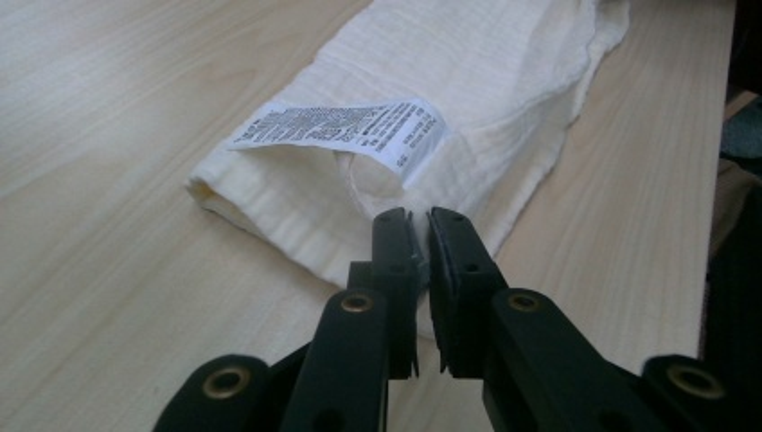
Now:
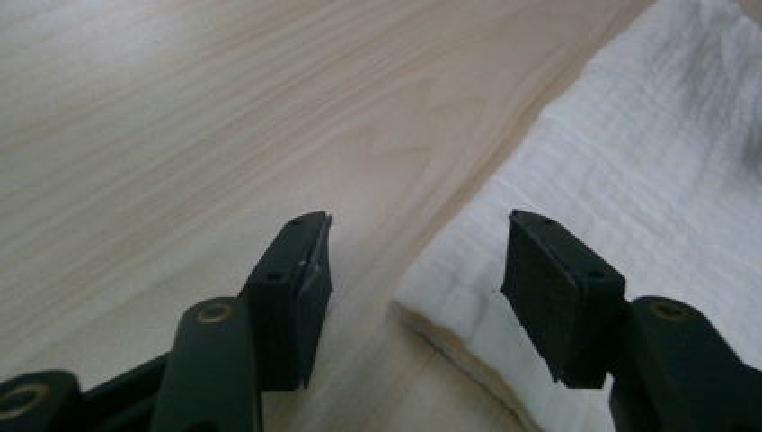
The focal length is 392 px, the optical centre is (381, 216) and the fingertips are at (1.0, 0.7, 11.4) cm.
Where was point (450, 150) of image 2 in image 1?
[271, 68]
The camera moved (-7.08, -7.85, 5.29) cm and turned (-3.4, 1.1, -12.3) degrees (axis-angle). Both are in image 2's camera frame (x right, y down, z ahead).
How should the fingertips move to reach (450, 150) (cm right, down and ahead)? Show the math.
In image 1: (271, 68)
Lens distortion: small
With the camera's turn undone = (271, 68) rotated by (3.4, -1.1, 12.3) degrees = (298, 18)
Shift in x = 298 - 450 = -152 px
Pixels from centre = 298 - 381 = -83 px
Depth = (focal length × move right - pixels from centre × move ahead) / shift = (392 × (-7.08) - (-83) × 5.29) / (-152) = (-2775.36 - (-439.07)) / (-152) = -2336.29 / (-152) = 15.4 cm
Right of the camera = (x - centre x) × depth / focal length = (450 - 381) × 15.4 / 392 = 2.7 cm
Down from the camera = (y - centre y) × depth / focal length = (150 - 216) × 15.4 / 392 = -2.6 cm
Offset = (right, down, depth) - fingertips = (2.7, -2.6, 15.4) - (1.0, 0.7, 11.4) = (1.7, -3.3, 4.0) cm
If I closed now, would that point be between the fingertips? no
